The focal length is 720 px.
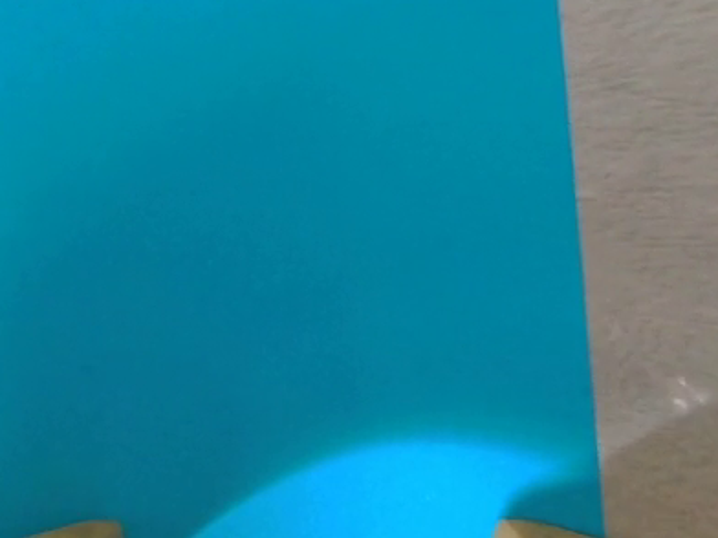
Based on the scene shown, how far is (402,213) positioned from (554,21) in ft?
0.08

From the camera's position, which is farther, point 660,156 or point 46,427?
point 46,427

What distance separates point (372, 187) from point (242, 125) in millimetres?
16

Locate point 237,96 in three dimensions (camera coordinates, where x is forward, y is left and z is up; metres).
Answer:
(0.079, 0.013, 0.019)

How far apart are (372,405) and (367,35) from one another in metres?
0.04

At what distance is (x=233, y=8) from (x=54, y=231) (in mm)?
34

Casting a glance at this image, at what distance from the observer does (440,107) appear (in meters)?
0.07

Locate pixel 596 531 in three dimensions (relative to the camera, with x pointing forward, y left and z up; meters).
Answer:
(0.084, -0.027, -0.030)

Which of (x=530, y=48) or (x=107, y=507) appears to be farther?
(x=107, y=507)

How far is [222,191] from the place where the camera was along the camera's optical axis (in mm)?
83

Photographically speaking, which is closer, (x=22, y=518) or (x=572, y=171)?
(x=572, y=171)

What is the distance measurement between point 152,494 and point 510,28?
2.82 inches

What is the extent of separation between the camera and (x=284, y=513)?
93 mm

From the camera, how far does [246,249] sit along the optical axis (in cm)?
8.4

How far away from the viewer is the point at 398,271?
81 millimetres

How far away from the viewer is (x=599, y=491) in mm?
82

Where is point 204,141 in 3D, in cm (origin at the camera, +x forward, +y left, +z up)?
(8.1, 1.8, 1.4)

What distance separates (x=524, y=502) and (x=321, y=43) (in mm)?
57

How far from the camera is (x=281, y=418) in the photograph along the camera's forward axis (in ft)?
0.29

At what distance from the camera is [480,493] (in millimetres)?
87

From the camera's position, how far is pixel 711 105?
0.06 m
